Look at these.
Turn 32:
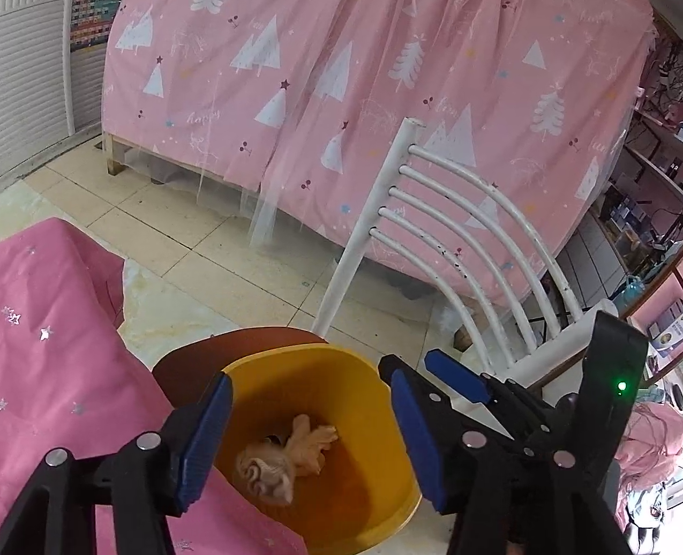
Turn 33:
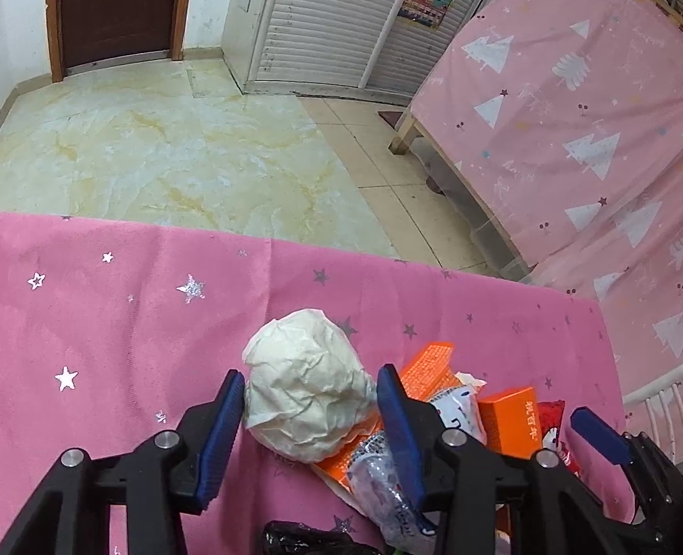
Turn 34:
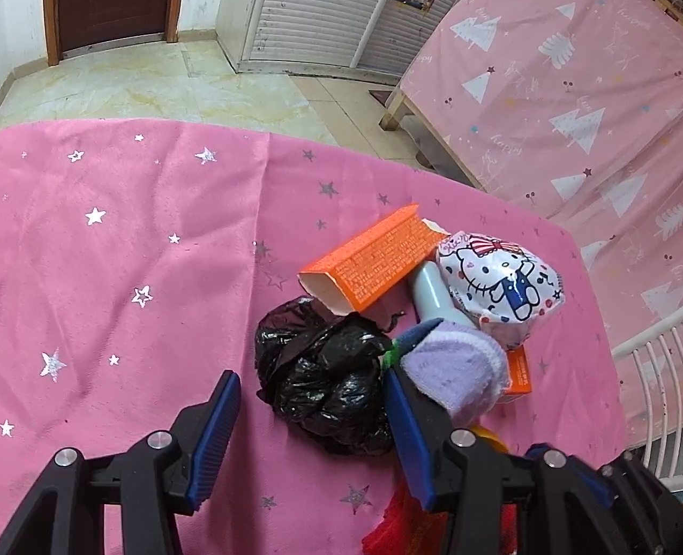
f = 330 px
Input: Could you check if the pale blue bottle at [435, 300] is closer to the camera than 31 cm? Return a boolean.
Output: true
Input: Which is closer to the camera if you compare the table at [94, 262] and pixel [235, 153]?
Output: Of pixel [235, 153] and the table at [94, 262], the one nearer the lens is the table at [94, 262].
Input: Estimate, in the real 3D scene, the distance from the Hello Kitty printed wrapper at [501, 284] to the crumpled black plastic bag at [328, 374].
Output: The segment joining the Hello Kitty printed wrapper at [501, 284] and the crumpled black plastic bag at [328, 374] has a length of 9.3 cm.
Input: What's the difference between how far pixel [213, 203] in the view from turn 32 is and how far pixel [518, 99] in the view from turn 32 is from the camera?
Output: The camera's distance to pixel [213, 203] in the view from turn 32 is greater than its distance to pixel [518, 99] in the view from turn 32 by 46.5 cm.
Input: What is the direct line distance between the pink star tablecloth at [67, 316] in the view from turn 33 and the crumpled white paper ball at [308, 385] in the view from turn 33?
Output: The straight-line distance between the pink star tablecloth at [67, 316] in the view from turn 33 and the crumpled white paper ball at [308, 385] in the view from turn 33 is 11.5 cm.
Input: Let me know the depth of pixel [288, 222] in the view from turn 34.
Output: The camera depth at pixel [288, 222] in the view from turn 34 is 17.2 cm.
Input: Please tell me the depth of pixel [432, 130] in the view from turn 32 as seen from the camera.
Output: Looking through the camera, pixel [432, 130] in the view from turn 32 is about 95.9 cm away.
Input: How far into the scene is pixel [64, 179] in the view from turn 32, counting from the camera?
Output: The distance from the camera to pixel [64, 179] in the view from turn 32 is 123.4 cm.
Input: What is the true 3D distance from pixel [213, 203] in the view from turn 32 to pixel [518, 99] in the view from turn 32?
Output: The distance from pixel [213, 203] in the view from turn 32 to pixel [518, 99] in the view from turn 32 is 121.6 cm.
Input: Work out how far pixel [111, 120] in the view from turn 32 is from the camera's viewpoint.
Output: Pixel [111, 120] in the view from turn 32 lies at roughly 112.8 cm from the camera.
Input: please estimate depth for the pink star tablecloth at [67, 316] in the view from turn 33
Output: Measured from the camera, the pink star tablecloth at [67, 316] in the view from turn 33 is 11.0 cm away.
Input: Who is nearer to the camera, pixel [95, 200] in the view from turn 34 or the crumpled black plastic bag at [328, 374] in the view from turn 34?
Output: In the depth comparison of pixel [95, 200] in the view from turn 34 and the crumpled black plastic bag at [328, 374] in the view from turn 34, the closer one is the crumpled black plastic bag at [328, 374] in the view from turn 34.
